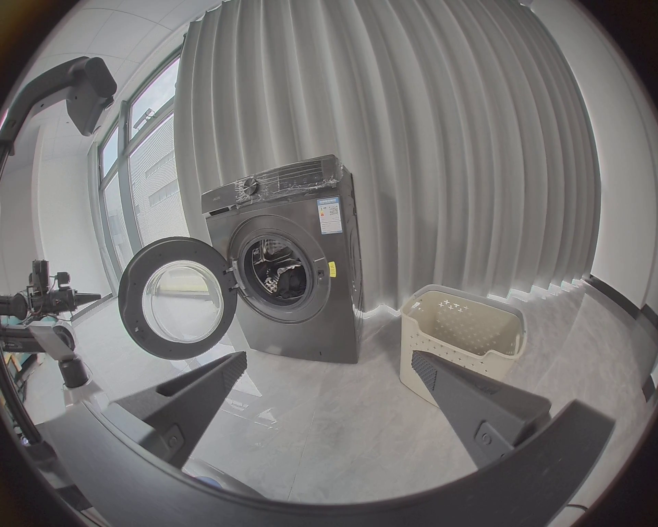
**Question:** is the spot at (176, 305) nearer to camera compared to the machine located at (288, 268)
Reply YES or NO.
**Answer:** NO.

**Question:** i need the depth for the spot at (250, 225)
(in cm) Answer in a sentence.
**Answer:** From the lens, the spot at (250, 225) is about 62.0 cm away.

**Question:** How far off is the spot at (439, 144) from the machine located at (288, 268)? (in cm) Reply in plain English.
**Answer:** Straight-line distance, the machine located at (288, 268) to the spot at (439, 144): 98.4 cm.

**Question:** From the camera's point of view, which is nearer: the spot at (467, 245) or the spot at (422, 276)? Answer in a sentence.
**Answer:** Of the spot at (467, 245) and the spot at (422, 276), the camera is closer to the spot at (467, 245).

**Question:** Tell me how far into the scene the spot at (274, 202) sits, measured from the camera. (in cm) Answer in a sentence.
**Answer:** Looking through the camera, the spot at (274, 202) is about 55.9 cm away.

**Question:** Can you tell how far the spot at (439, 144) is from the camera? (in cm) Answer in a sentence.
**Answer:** Along the camera's viewing axis, the spot at (439, 144) is 70.7 cm out.

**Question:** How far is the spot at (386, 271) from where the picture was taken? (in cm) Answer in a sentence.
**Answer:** The depth at the spot at (386, 271) is 104.3 cm.

